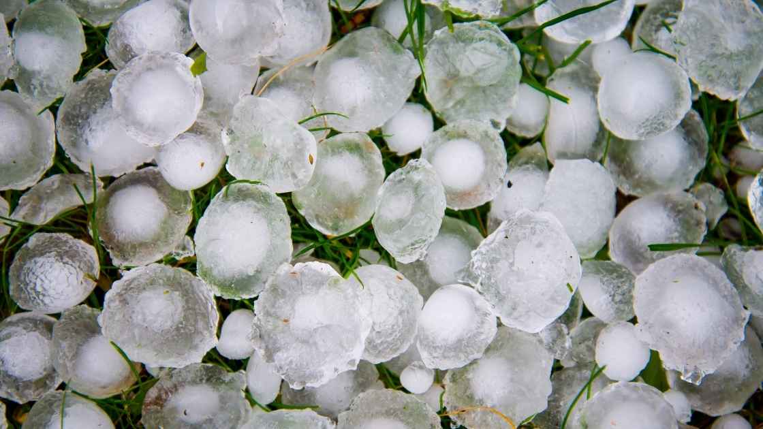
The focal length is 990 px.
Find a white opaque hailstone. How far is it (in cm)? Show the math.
Pixel: (679, 314)
Edges: (661, 259), (717, 368)
Span in the image = √((717 - 661)² + (368 - 259)²) = 123 px
Physical span ≈ 4.3 cm
Distance from the camera = focal length · physical span / span in the image = 990 · 4.3 / 123 = 34.6 cm
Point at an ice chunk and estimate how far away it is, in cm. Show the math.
Pixel: (161, 316)
Edges: (105, 301), (216, 329)
Span in the image = √((216 - 105)² + (329 - 301)²) = 114 px
Physical span ≈ 4.1 cm
Distance from the camera = focal length · physical span / span in the image = 990 · 4.1 / 114 = 35.6 cm
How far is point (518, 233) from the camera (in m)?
0.348
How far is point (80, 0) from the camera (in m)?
0.371
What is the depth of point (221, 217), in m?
0.349
